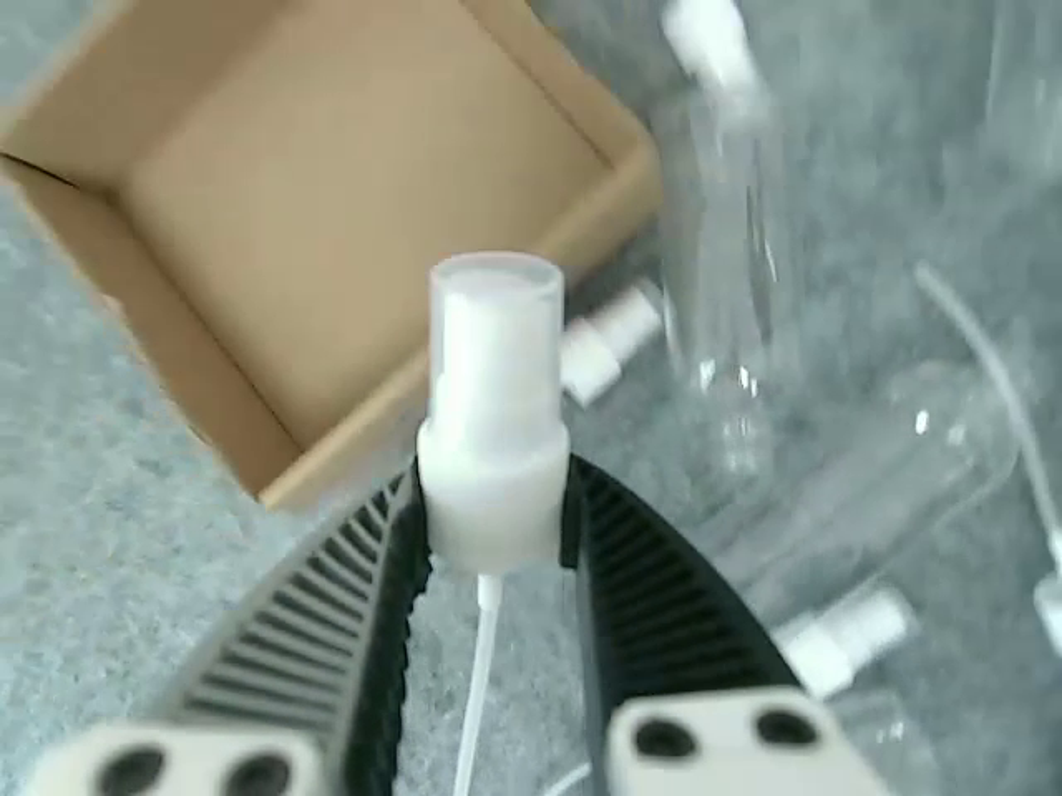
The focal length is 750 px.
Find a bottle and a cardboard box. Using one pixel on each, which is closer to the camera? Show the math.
Bottle: pixel (717, 131), depth ≈ 25.5 cm
Cardboard box: pixel (256, 169), depth ≈ 28.5 cm
Depths: 25.5 < 28.5
Closer: bottle
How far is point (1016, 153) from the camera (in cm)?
23.7
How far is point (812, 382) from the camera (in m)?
0.24
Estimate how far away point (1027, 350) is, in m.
0.23
